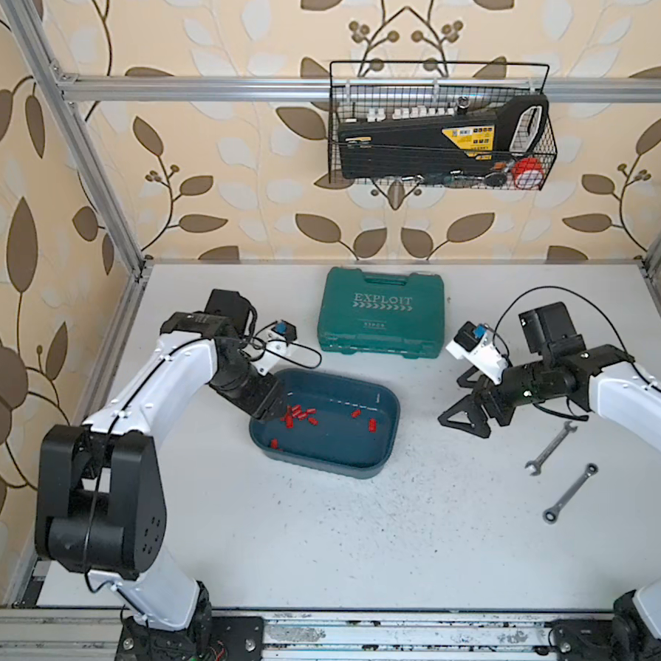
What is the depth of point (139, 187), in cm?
111.8
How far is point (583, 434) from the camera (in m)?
0.96
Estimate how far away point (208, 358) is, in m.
0.62
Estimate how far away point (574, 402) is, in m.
0.67
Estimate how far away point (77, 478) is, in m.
0.50
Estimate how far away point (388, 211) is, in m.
1.16
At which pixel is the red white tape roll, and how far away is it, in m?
(528, 170), 0.880 m
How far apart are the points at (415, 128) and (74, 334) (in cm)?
72.2
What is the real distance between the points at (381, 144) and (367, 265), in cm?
44.3
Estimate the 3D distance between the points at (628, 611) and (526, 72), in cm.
81.9
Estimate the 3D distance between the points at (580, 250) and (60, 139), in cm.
109.6
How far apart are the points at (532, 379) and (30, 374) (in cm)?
79.9
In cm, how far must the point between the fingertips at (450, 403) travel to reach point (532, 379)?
15.4
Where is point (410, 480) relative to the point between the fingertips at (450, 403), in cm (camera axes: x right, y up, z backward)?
-5.8, -13.8, -5.5
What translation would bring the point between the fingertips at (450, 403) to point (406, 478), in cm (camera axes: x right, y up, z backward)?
-6.4, -13.4, -5.7
